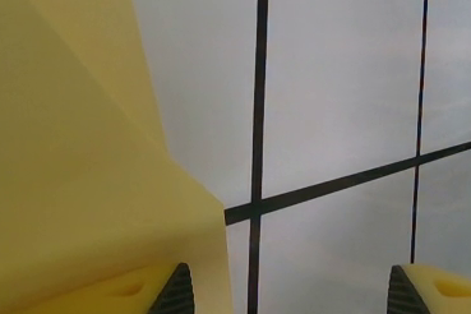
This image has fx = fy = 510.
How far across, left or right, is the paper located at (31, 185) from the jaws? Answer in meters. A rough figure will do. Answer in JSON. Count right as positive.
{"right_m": -0.04}
